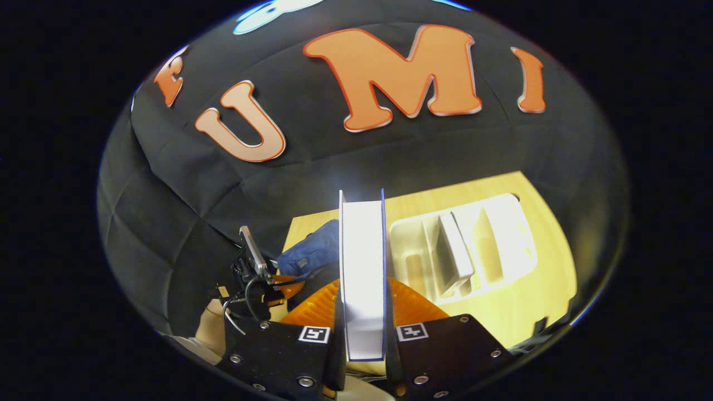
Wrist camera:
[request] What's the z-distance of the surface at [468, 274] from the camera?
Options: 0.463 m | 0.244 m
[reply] 0.244 m
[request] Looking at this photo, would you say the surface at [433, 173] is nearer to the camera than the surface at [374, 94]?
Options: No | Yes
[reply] No
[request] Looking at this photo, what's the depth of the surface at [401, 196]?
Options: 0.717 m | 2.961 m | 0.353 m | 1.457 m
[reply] 0.717 m
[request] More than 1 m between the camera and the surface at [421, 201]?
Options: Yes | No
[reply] No
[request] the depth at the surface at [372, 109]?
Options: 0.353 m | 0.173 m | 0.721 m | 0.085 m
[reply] 0.353 m
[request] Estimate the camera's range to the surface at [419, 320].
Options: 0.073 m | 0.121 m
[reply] 0.073 m
